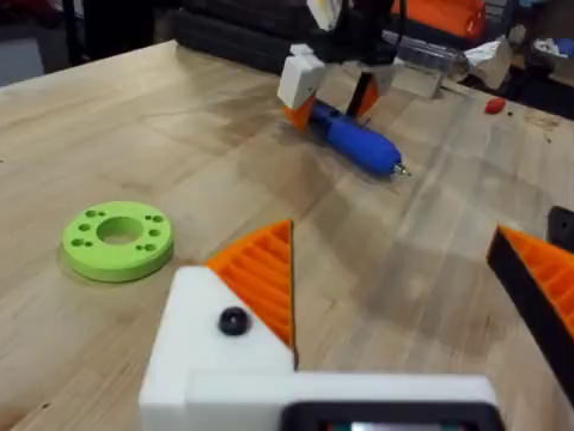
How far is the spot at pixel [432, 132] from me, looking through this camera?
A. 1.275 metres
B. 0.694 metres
B. 0.694 metres
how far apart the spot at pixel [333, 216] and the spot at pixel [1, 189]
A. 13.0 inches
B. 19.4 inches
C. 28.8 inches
A. 13.0 inches
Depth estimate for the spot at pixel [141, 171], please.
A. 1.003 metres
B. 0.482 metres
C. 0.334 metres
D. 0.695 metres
B. 0.482 metres
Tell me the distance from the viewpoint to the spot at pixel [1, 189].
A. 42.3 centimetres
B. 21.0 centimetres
A. 42.3 centimetres
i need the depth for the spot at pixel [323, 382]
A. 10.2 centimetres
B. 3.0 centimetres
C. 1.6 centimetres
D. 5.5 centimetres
A. 10.2 centimetres
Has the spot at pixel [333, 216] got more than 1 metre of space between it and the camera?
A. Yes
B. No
B. No
